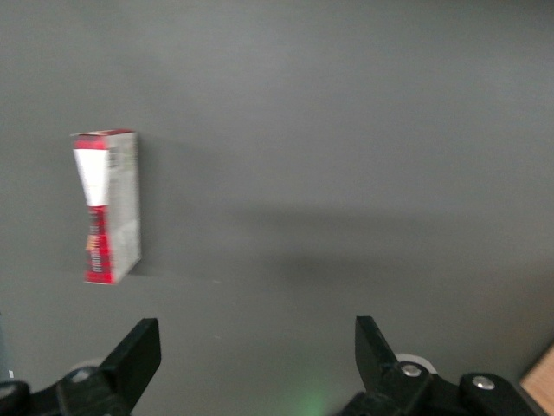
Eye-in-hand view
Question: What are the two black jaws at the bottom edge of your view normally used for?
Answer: Gripping and holding objects

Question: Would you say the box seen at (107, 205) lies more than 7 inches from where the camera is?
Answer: Yes

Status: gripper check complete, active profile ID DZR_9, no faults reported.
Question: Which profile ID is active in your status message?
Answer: DZR_9

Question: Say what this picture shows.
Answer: It shows a red and white carton on a plain grey surface, seen from above two black gripper fingers.

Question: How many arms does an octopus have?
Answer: An octopus has eight arms.

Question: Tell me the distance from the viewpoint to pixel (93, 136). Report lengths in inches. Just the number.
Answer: 16.6

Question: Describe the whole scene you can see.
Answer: A plain grey surface fills most of the view, with a small red and white carton on the left side. Two black gripper fingers with metal screws reach in from the bottom edge. A bit of something light brown shows in the lower right corner, and there is a faint green glow near the bottom.

